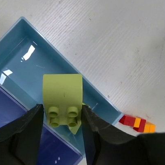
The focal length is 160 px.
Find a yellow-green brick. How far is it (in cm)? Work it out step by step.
Pixel: (62, 97)
Edges: (43, 104), (82, 104)
Apparent size = 82 - 43 = 39 px
Physical size ≈ 3.1 cm
Distance = focal length * physical size / apparent size = 160 * 3.1 / 39 = 12.7 cm
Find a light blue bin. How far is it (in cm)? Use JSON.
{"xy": [17, 60], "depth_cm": 24.0}
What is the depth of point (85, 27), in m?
0.25
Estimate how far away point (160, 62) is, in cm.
28.0
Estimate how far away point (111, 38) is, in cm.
26.2
